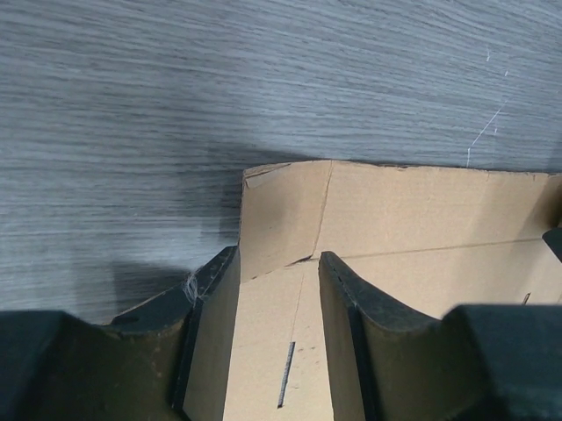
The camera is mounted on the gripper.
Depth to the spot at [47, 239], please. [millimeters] 140 mm
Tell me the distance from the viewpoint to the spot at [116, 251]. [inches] 6.0 in
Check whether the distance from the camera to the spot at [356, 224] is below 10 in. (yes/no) yes
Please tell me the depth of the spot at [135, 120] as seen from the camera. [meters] 0.136 m
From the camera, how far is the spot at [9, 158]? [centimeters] 12.4 cm
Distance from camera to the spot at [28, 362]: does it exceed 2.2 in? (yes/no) no
